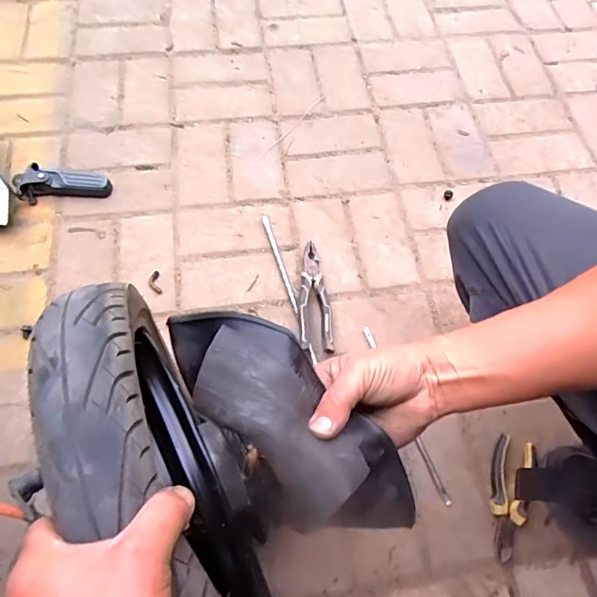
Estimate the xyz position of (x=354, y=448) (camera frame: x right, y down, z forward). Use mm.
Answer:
(37, 101, 312)

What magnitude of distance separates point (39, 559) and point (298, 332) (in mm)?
517

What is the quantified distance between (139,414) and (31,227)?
627 millimetres

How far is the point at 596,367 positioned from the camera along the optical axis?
31.2 centimetres

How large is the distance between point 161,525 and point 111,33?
106.3 centimetres

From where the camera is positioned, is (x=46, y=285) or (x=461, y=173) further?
(x=461, y=173)

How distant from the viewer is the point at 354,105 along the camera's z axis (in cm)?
93.4

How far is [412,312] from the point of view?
737mm

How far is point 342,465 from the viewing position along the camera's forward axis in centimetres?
30.0

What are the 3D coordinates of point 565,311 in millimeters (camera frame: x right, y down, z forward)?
(187, 9, 324)

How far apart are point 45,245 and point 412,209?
0.626 metres

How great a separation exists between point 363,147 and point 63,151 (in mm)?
551

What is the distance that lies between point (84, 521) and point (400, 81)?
0.978m

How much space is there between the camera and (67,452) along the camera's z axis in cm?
25.3

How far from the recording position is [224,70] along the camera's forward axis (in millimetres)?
956

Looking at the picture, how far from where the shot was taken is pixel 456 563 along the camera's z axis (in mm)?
584

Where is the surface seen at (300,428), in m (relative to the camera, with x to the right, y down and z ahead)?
(0.001, 0.083, 0.296)

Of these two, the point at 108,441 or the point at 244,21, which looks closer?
the point at 108,441

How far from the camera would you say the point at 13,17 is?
3.236 feet

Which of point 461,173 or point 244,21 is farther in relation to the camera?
point 244,21

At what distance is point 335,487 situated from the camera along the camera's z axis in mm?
291

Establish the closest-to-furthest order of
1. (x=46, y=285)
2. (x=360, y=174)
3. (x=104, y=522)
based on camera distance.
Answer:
(x=104, y=522) < (x=46, y=285) < (x=360, y=174)

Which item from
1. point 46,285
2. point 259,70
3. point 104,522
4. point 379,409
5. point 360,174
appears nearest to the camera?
point 104,522
